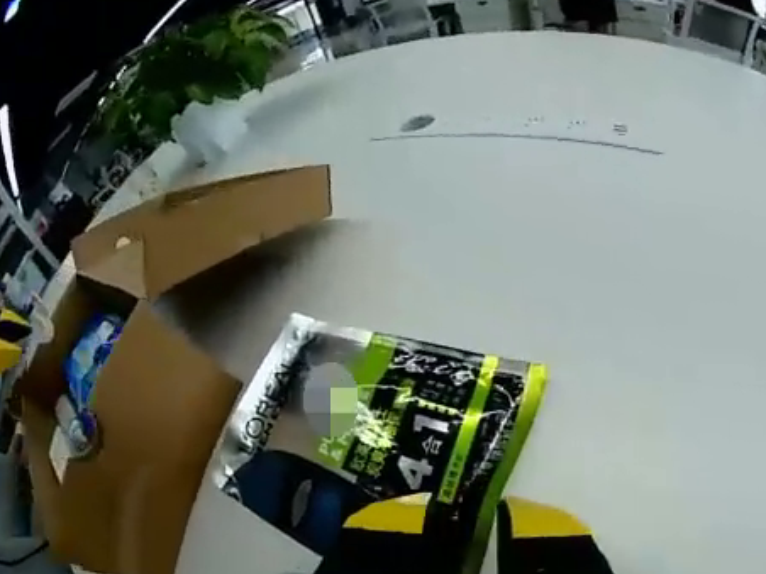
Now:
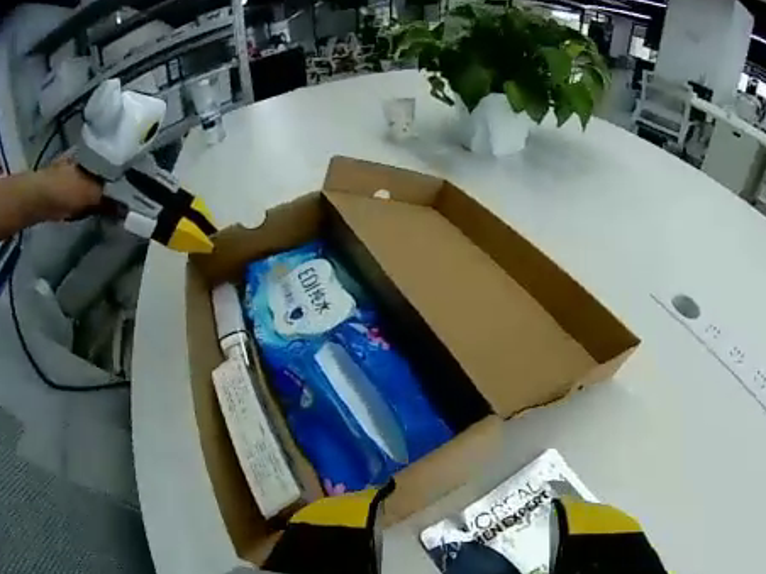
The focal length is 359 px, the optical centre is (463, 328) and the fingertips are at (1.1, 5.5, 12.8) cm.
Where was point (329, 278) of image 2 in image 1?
[111, 334]
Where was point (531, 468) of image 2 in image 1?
[280, 348]
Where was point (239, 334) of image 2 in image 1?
[73, 423]
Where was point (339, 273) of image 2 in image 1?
[117, 324]
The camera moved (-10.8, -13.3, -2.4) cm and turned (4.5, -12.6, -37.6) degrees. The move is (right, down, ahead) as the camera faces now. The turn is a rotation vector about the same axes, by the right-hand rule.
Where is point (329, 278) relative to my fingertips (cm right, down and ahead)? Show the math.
Same point in image 1: (111, 334)
Lens distortion: too large to triangulate
Estimated depth ≈ 31.6 cm
Right of the camera ≈ -12.5 cm
Down from the camera ≈ -4.7 cm
Offset = (right, down, depth) − fingertips = (-12.5, -4.7, 31.6) − (1.1, 5.5, 12.8) = (-13.6, -10.2, 18.8) cm
Between the fingers? no
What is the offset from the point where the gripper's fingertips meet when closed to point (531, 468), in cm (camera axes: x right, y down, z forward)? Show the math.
Same point in image 1: (280, 348)
Lens distortion: too large to triangulate
Estimated depth ≈ 24.7 cm
Right of the camera ≈ 5.0 cm
Down from the camera ≈ 10.3 cm
Offset = (right, down, depth) − fingertips = (5.0, 10.3, 24.7) − (1.1, 5.5, 12.8) = (3.9, 4.8, 11.9) cm
Between the fingers? no
